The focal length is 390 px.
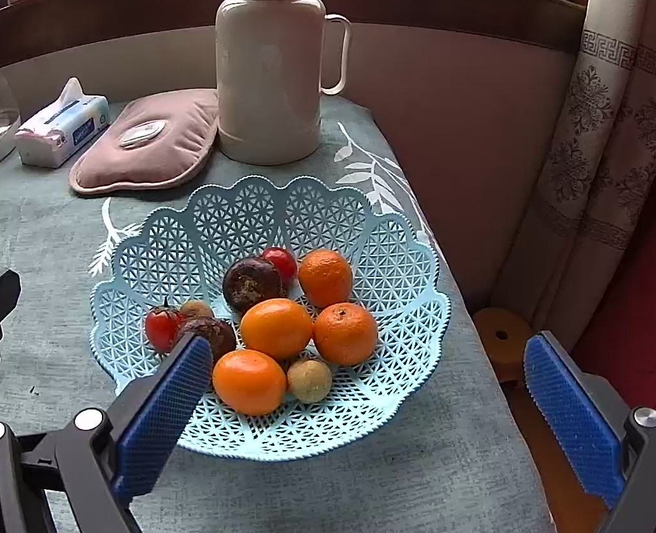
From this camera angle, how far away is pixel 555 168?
744mm

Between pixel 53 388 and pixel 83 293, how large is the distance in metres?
0.09

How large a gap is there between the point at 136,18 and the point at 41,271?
0.46m

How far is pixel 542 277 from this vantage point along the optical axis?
871 mm

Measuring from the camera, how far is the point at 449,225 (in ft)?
2.97

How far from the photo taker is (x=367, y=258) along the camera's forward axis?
0.934ft

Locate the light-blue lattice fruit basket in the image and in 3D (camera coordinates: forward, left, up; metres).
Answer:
[370, 230], at (0.285, -0.031, 0.027)

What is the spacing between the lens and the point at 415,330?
230mm

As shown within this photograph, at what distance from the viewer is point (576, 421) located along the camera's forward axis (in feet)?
0.24

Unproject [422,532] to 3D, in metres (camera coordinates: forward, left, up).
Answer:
(0.162, -0.044, -0.137)

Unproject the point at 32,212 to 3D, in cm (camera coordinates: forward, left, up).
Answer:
(34.1, 32.9, 4.9)

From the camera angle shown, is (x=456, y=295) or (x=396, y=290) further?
(x=456, y=295)

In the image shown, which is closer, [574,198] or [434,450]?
[434,450]

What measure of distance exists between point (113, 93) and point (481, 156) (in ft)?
2.49

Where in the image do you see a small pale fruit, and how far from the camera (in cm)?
[310,381], 21.2 cm

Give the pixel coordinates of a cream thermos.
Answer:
(269,63)

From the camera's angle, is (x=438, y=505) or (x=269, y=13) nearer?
(x=438, y=505)

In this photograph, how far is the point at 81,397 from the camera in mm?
214

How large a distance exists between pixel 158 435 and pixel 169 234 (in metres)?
0.22

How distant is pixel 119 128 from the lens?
0.41 metres
